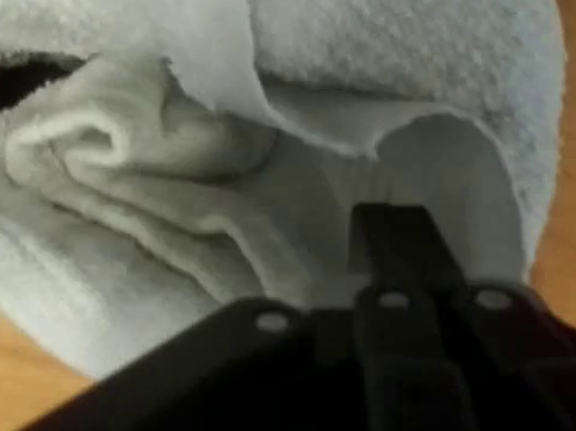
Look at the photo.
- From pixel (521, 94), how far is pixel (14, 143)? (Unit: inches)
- 4.2 in.
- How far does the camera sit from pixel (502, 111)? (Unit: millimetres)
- 166 mm.
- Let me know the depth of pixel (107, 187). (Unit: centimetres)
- 18.8 cm.
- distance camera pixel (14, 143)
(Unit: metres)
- 0.188 m.
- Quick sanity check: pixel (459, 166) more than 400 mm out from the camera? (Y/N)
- N.
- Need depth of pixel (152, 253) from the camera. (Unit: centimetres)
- 19.1 cm.
